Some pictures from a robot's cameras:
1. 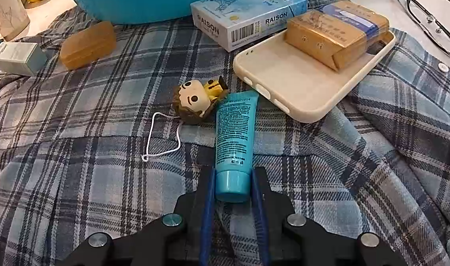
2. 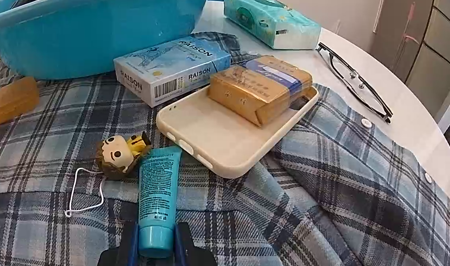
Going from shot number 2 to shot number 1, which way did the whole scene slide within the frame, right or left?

right

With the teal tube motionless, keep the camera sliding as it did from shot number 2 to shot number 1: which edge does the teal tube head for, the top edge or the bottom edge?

the top edge

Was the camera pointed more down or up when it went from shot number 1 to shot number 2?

up

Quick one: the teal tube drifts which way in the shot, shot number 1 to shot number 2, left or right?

left

